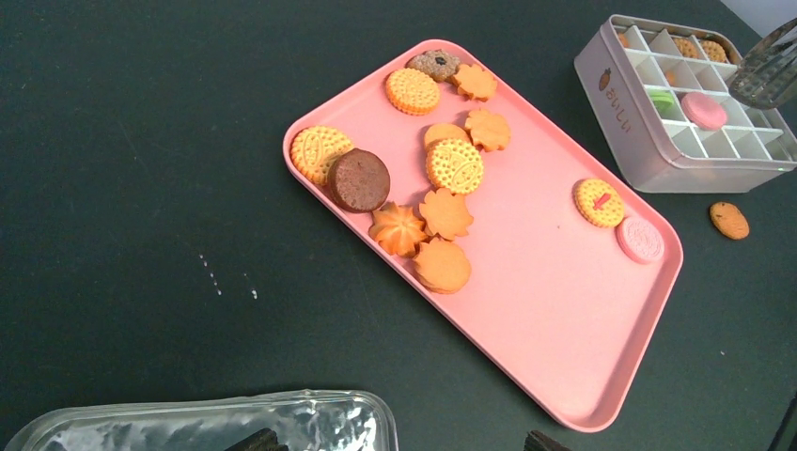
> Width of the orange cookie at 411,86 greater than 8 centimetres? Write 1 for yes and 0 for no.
0
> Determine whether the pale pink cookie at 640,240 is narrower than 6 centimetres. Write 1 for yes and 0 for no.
1
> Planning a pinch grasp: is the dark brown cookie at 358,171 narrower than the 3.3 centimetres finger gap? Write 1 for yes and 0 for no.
0
